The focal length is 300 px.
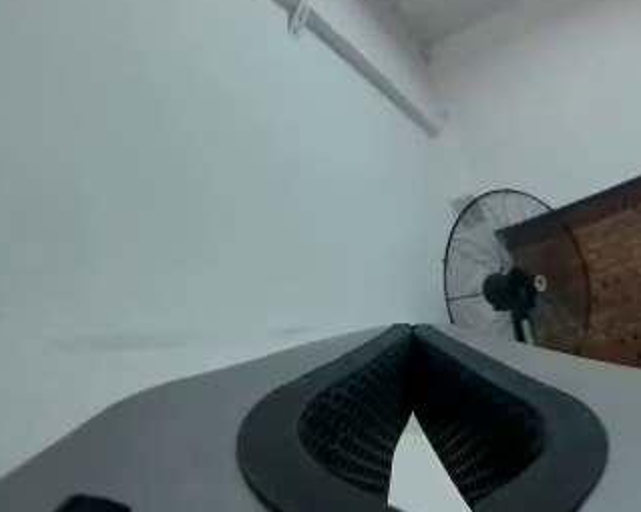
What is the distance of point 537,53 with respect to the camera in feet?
4.699

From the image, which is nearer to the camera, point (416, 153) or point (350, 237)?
point (350, 237)

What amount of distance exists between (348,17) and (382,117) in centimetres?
47.7

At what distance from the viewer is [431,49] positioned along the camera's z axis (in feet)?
6.705

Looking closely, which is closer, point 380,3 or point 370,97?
point 370,97

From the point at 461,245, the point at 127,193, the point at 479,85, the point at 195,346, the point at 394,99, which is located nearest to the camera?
the point at 127,193

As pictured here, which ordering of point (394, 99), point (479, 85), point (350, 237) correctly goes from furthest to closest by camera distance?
point (479, 85), point (394, 99), point (350, 237)

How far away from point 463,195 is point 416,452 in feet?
5.016

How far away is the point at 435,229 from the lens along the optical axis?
1.372 m

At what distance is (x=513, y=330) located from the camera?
3.460 feet

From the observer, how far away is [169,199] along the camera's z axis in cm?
51.4

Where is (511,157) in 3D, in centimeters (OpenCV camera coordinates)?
(119.2, -58.7, 158.3)

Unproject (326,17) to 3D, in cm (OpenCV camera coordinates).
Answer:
(-2.4, -87.0, 91.2)

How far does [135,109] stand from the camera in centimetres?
47.4

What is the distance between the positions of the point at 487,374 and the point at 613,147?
6.647ft

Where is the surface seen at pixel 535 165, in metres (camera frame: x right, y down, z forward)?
(1.298, -0.507, 1.482)

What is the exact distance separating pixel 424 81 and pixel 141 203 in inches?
73.53

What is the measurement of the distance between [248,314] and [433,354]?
0.527 metres

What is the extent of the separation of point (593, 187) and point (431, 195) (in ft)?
3.274

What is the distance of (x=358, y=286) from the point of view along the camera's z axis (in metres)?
0.853

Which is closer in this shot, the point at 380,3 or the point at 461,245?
the point at 461,245

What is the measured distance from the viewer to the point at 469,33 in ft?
5.942

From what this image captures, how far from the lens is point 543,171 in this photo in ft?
4.746
